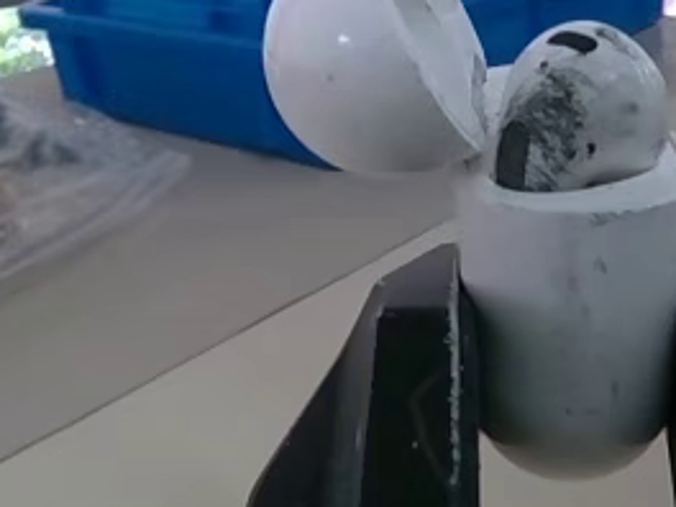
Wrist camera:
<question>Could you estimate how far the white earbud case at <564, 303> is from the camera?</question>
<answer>I'd say 3.0 inches.</answer>
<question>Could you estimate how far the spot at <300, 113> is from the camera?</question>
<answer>I'd say 3.1 inches.</answer>
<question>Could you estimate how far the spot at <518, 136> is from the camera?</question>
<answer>I'd say 3.0 inches.</answer>
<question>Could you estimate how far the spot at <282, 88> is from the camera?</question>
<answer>I'd say 3.1 inches.</answer>
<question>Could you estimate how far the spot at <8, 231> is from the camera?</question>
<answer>I'd say 14.8 inches.</answer>
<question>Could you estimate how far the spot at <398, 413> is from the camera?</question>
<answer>I'd say 2.7 inches.</answer>
